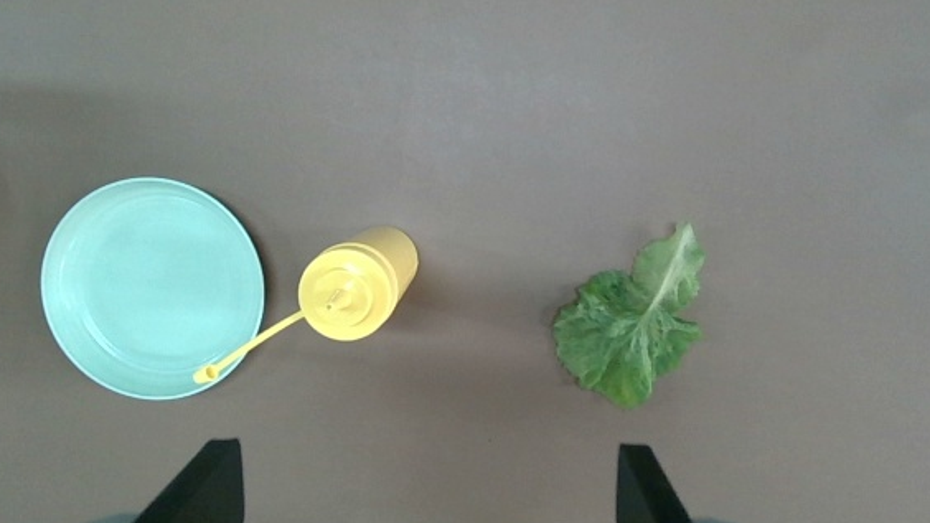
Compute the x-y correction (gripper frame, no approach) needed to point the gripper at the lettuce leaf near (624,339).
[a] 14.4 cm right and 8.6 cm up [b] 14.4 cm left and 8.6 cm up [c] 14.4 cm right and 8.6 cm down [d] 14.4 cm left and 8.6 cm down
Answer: c
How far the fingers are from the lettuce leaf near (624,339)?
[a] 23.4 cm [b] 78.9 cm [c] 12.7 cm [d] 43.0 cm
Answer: d
